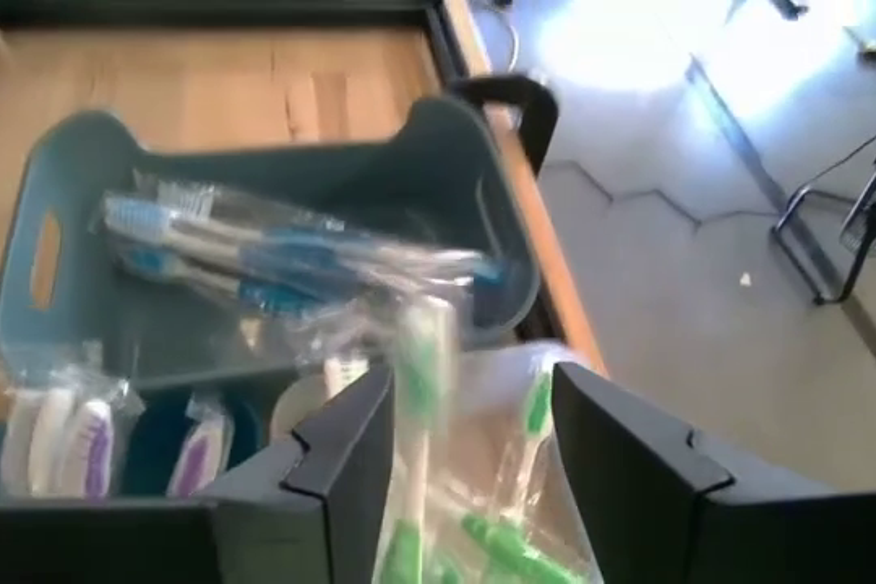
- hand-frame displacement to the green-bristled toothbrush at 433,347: Left by 10 mm, down by 34 mm, forward by 83 mm
